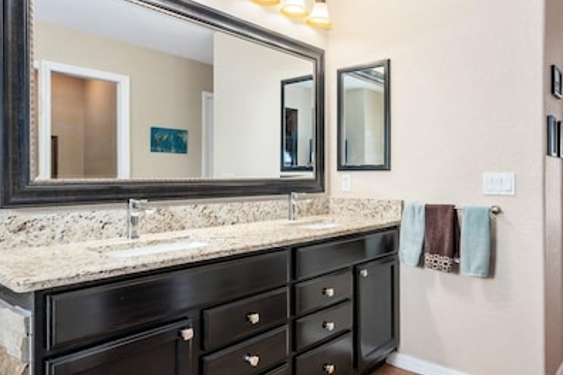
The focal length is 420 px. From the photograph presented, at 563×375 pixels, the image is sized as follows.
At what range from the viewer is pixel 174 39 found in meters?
2.14

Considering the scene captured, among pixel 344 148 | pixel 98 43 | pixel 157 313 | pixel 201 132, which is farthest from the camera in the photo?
pixel 344 148

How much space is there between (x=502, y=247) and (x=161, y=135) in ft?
5.96

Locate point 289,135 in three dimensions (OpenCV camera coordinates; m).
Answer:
(0.06, -0.33, 2.72)

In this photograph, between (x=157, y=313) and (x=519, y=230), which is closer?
(x=157, y=313)

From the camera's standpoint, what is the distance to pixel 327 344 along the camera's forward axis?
6.76ft

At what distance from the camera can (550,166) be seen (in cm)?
208

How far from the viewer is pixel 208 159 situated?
227 centimetres

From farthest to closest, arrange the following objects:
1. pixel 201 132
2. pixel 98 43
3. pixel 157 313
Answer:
1. pixel 201 132
2. pixel 98 43
3. pixel 157 313

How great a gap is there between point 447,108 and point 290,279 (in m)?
1.32

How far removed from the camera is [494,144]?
2.11 m

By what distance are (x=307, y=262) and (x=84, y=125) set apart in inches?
43.3

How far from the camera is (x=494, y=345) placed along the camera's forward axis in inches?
84.5

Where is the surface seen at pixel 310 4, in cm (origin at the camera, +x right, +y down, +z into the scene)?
(21, -122, 280)

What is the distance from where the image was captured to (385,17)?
2.59 m

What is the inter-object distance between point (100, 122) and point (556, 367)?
8.60ft

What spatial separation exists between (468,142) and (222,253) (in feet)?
4.85

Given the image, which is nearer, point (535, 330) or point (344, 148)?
point (535, 330)

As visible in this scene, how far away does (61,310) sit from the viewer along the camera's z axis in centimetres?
124

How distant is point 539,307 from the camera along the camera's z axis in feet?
6.49

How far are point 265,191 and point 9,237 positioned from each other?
1.25 m

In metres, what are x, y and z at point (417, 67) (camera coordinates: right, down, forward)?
(0.82, -0.72, 2.44)
